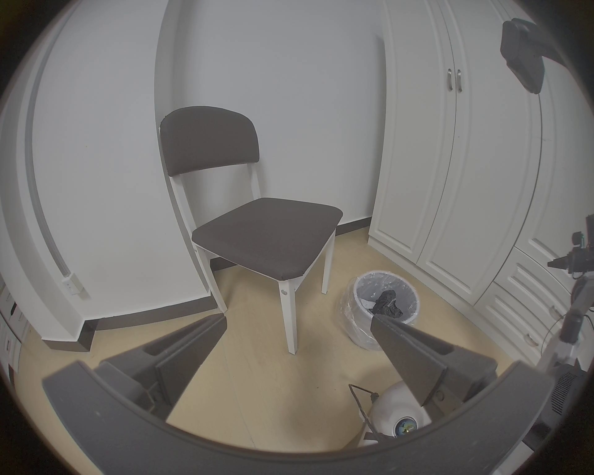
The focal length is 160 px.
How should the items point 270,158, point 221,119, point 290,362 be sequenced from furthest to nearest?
point 270,158, point 290,362, point 221,119

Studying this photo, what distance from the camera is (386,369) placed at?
428 millimetres

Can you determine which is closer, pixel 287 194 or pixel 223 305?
pixel 223 305

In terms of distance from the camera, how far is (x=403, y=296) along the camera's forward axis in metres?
0.48

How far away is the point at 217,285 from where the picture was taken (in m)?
0.81

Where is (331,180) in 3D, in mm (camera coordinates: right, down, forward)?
(233, -380, 991)

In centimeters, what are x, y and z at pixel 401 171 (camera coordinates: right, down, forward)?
(57.8, -36.6, 73.9)

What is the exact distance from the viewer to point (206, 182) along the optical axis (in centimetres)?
67.5

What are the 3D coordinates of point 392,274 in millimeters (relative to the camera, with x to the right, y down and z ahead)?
(360, 134, 531)

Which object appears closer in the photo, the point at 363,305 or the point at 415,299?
the point at 415,299

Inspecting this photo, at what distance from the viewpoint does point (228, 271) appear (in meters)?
0.91

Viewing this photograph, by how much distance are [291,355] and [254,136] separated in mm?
868

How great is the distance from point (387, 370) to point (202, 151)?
965mm

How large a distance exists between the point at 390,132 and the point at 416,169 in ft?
0.84

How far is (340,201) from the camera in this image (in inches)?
43.57

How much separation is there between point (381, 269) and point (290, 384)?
79.8cm

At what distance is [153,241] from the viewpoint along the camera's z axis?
1.445 ft

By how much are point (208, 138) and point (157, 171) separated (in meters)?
0.18

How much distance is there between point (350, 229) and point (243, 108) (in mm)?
1125

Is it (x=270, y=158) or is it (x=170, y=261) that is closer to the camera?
(x=170, y=261)

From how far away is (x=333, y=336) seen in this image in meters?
0.57

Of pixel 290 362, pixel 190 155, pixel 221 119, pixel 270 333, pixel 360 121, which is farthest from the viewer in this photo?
pixel 360 121

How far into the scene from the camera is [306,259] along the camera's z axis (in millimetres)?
318
